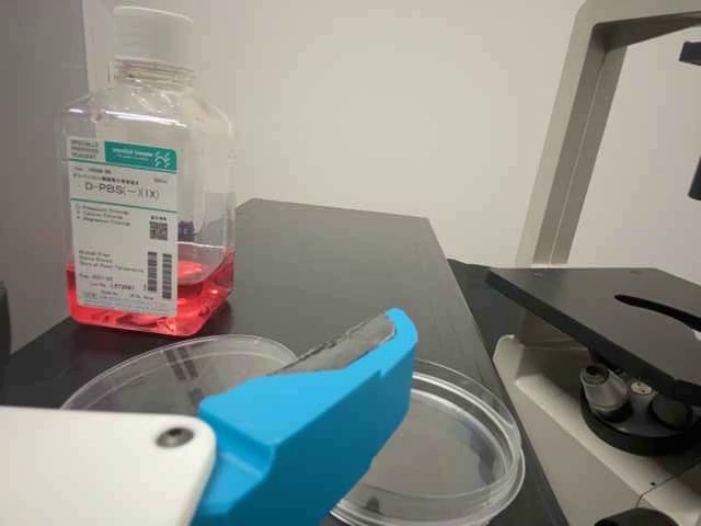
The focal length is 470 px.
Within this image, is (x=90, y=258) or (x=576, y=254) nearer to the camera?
(x=90, y=258)

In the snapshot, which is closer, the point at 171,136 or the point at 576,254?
the point at 171,136

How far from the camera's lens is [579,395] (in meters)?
0.38

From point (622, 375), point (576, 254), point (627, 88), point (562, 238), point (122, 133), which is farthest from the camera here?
point (576, 254)

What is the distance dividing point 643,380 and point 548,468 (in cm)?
14.3

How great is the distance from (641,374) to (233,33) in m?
0.99

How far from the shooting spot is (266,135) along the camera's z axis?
41.61 inches

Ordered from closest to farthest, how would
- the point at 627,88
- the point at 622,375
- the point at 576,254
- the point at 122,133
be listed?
the point at 122,133, the point at 622,375, the point at 627,88, the point at 576,254

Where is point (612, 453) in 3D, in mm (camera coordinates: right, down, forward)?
(175, 128, 323)

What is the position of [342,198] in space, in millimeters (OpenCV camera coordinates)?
(-21, -145, 1091)

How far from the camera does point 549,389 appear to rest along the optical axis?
0.39 metres

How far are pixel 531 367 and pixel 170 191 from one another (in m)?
0.32

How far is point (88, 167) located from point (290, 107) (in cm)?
84.4

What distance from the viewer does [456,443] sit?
0.21 meters

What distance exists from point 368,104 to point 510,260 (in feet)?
1.58

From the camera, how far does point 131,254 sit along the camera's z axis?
25.6cm

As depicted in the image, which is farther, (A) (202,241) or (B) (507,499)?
(A) (202,241)

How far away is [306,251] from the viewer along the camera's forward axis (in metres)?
0.46

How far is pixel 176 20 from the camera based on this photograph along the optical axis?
24.4 centimetres

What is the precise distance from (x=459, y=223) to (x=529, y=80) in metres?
0.33

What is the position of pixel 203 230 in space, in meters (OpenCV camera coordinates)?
(-0.085, -0.018, 0.273)

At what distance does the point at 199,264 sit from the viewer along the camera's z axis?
0.27 meters

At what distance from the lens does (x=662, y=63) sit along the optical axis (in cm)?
93.7
